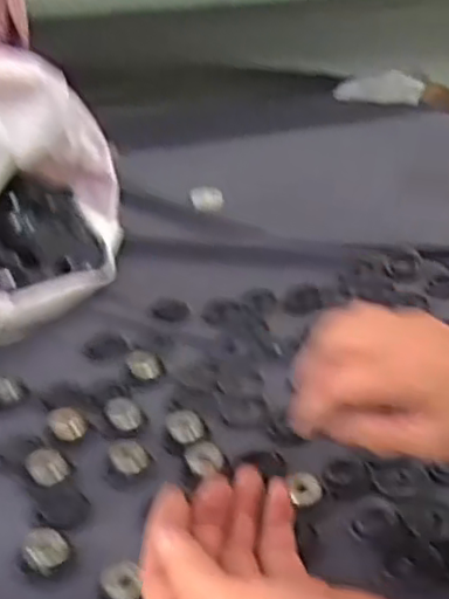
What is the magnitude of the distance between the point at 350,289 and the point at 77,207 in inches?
10.58

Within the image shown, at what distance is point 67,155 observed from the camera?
0.72 meters

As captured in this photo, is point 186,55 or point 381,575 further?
point 186,55

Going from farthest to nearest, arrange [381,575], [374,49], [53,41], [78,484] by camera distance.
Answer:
[374,49], [53,41], [78,484], [381,575]

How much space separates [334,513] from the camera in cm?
43.0

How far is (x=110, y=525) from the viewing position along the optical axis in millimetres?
442

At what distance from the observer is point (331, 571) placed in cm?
39.0

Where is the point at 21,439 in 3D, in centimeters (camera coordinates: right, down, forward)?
(-13.4, 9.3, 50.6)

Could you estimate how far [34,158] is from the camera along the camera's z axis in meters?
0.68

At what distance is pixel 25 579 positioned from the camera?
1.336 ft

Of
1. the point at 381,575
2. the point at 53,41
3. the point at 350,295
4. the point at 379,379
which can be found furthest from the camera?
the point at 53,41

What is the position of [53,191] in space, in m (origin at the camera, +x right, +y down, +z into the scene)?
(-0.154, -0.095, 0.732)

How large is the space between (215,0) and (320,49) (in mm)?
195

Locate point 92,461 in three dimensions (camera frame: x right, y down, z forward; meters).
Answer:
(-0.086, 0.106, 0.493)

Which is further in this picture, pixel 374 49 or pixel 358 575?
pixel 374 49

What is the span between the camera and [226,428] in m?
0.51

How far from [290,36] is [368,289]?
56.3 centimetres

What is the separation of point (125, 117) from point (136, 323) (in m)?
0.64

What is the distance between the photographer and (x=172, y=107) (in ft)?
3.95

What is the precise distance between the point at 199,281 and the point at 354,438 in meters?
0.39

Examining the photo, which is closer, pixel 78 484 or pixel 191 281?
pixel 78 484

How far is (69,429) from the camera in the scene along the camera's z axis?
507 mm

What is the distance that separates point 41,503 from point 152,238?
0.37 m
